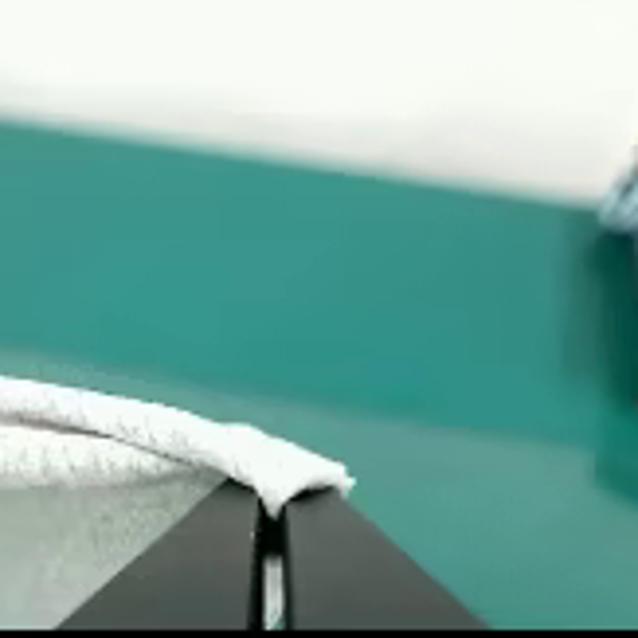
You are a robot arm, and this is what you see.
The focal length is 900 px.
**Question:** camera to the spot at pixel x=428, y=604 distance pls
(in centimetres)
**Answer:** Approximately 10.8 cm

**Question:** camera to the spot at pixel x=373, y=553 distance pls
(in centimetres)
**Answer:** Approximately 12.3 cm

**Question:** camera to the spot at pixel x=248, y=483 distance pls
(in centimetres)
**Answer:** Approximately 14.9 cm

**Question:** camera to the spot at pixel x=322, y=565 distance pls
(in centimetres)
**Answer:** Approximately 11.9 cm

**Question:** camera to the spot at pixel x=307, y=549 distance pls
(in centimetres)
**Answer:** Approximately 12.5 cm

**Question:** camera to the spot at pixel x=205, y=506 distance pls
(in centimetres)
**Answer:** Approximately 14.0 cm

